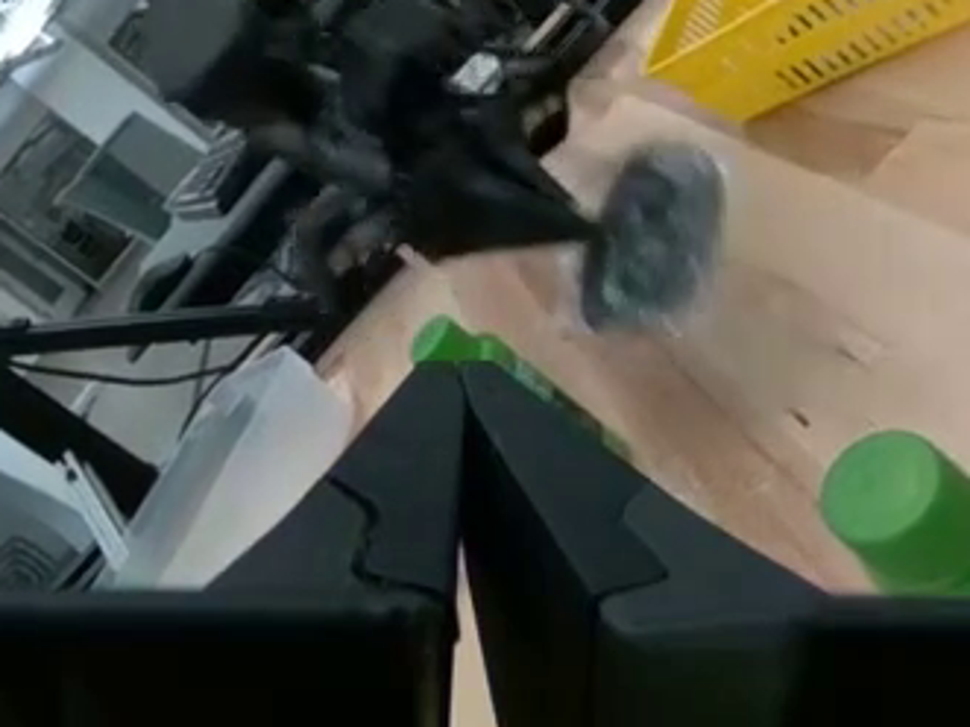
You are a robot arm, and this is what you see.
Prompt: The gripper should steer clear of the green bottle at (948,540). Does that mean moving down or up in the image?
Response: Up.

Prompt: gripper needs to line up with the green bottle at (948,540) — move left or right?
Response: Right.

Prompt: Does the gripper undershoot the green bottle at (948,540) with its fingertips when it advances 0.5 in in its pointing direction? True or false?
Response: True.

